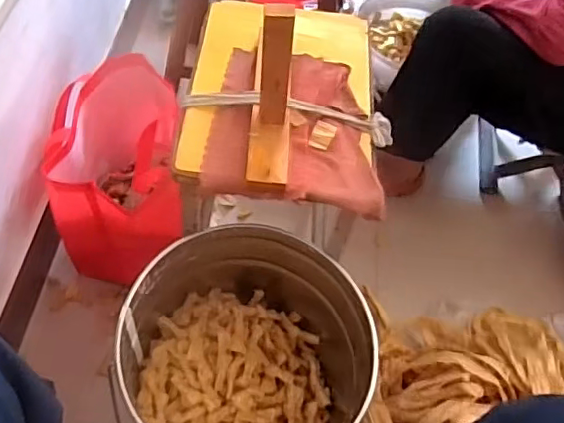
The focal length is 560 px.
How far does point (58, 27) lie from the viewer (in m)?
0.88

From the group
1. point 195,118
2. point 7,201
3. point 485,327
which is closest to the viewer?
point 195,118

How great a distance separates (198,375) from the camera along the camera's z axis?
0.75 m

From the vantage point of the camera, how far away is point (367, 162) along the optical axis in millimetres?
657

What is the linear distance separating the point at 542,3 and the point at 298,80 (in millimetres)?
380

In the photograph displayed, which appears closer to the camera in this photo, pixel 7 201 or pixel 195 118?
pixel 195 118

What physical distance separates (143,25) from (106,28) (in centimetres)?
24.6

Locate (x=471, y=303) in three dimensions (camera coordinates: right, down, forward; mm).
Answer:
(389, 186, 1206)

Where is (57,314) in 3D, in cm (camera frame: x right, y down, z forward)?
(-38.5, 17.3, 94.9)

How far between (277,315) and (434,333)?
0.969 ft

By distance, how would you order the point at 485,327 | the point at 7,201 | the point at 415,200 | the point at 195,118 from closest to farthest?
1. the point at 195,118
2. the point at 7,201
3. the point at 485,327
4. the point at 415,200

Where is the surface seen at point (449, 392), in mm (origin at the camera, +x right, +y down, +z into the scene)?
(234, 254, 831)

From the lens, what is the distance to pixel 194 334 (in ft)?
2.49

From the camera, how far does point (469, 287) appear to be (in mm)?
1208

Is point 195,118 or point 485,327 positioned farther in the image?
point 485,327

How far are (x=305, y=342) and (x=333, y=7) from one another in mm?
574

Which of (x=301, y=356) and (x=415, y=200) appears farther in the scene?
(x=415, y=200)

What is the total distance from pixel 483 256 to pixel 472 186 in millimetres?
146

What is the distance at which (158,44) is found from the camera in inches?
53.25

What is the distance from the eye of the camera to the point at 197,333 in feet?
2.50

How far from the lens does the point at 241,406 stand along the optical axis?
0.75m

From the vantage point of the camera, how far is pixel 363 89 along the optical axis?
723mm

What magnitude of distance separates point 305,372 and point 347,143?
37.3 centimetres
